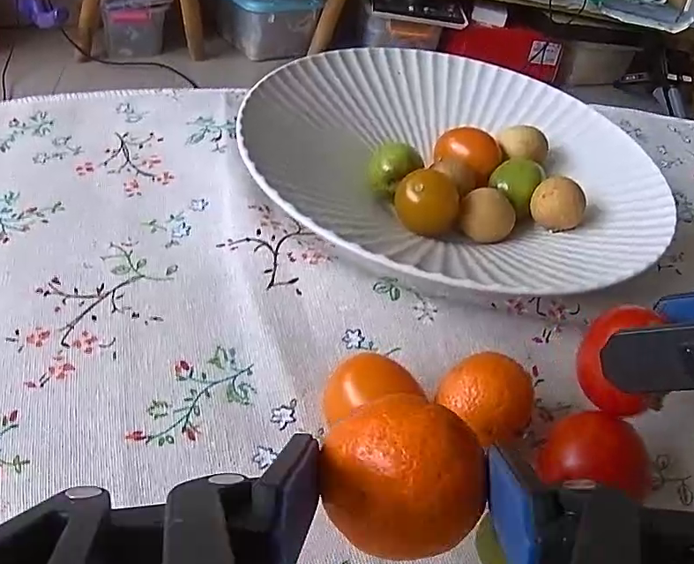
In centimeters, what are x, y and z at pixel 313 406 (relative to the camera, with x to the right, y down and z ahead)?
(-1.2, 4.3, 22.7)

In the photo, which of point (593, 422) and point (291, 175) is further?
point (291, 175)

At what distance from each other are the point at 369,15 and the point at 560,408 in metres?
1.09

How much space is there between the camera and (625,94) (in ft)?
4.45

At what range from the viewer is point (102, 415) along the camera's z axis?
8.30 inches

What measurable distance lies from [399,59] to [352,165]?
0.09 m

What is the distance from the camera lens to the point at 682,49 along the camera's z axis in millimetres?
1293

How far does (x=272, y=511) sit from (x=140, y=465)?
0.361 ft

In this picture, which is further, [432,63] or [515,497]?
[432,63]

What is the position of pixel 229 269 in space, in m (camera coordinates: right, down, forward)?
(-0.049, -0.005, 0.270)

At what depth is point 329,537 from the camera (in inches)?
7.46

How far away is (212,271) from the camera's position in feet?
0.89

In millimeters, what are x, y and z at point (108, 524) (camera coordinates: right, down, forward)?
(-36, 36, 89)

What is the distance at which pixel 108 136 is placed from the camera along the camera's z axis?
1.110 ft

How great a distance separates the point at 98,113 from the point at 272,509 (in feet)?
1.02

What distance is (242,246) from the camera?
0.915ft

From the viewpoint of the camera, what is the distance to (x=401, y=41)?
1212mm

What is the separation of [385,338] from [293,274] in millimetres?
48

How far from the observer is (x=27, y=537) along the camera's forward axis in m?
0.08

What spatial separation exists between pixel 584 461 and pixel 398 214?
13.6 cm

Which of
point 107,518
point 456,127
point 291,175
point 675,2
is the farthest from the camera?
point 675,2

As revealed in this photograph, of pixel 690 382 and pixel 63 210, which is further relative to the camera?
pixel 63 210

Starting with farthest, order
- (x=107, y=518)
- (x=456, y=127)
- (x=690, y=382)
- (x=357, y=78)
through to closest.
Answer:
1. (x=357, y=78)
2. (x=456, y=127)
3. (x=690, y=382)
4. (x=107, y=518)
